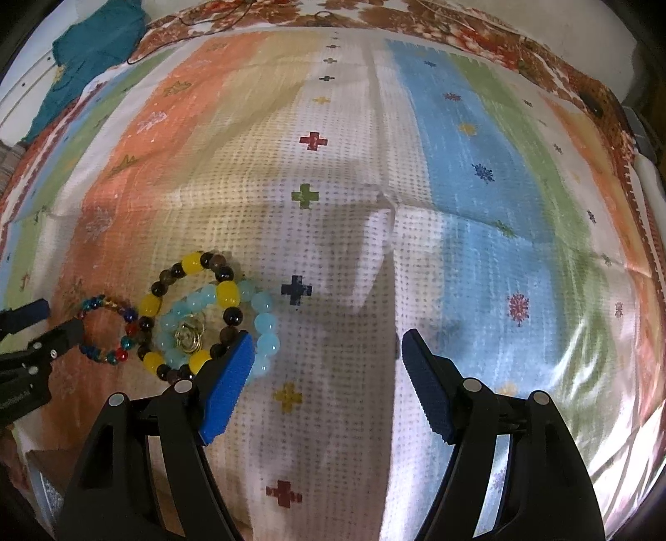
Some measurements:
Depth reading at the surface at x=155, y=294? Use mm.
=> 129
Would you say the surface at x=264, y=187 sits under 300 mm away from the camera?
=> Yep.
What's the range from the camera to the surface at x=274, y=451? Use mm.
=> 105
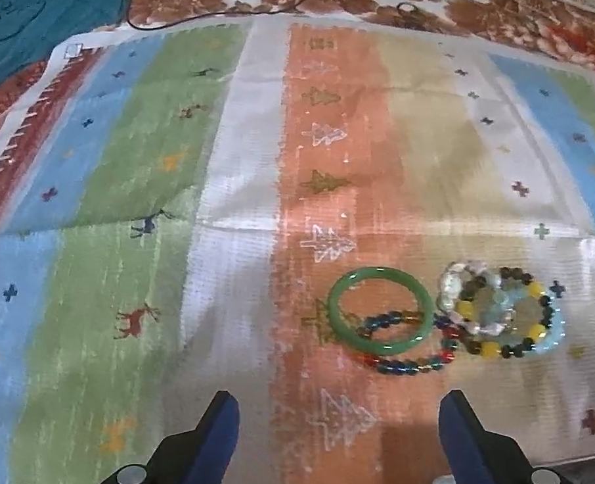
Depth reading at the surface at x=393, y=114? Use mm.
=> 416
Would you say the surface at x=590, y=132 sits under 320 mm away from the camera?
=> Nope.
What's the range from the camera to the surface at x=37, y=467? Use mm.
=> 193
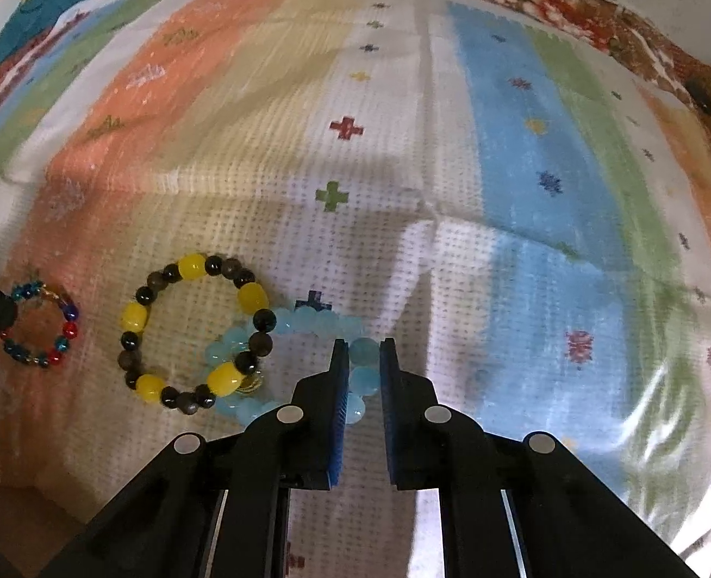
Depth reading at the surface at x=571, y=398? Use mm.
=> 140
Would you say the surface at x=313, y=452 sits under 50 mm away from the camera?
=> Nope.
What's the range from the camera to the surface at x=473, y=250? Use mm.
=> 159
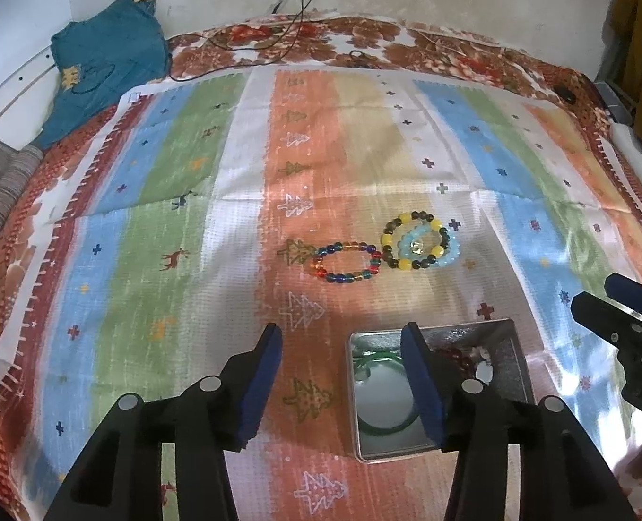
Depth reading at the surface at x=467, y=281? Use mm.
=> 288
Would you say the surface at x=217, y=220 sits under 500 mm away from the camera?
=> Yep.
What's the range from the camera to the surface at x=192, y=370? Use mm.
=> 228
